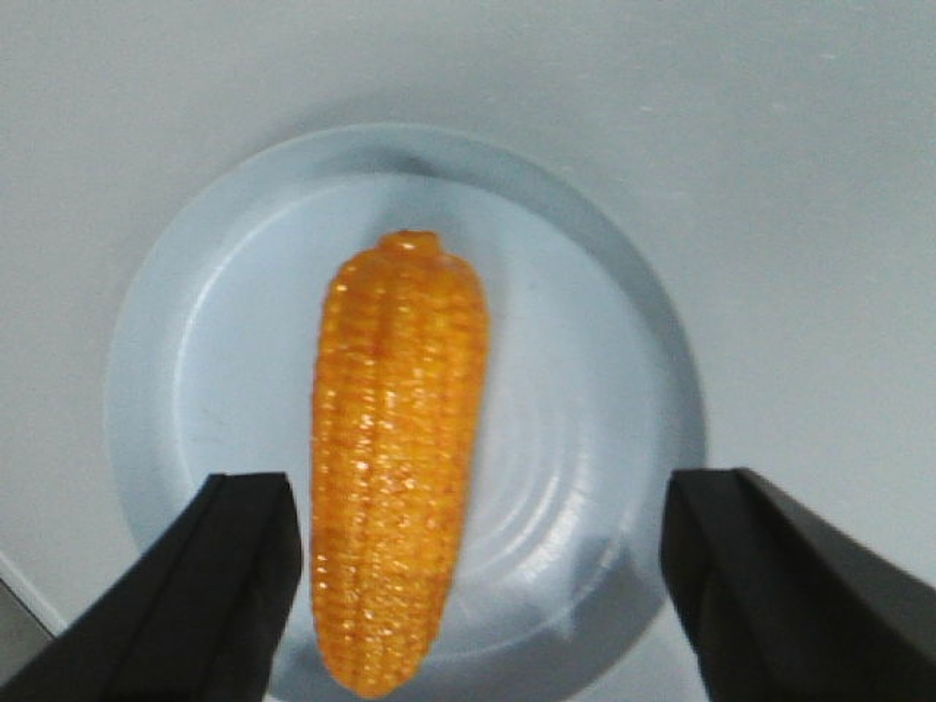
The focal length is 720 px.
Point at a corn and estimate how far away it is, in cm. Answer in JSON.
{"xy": [398, 484], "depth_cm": 18.7}
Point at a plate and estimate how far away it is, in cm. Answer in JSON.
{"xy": [600, 367], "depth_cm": 21.0}
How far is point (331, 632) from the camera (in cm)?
20.1
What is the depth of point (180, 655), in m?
0.072
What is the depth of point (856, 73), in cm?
18.6
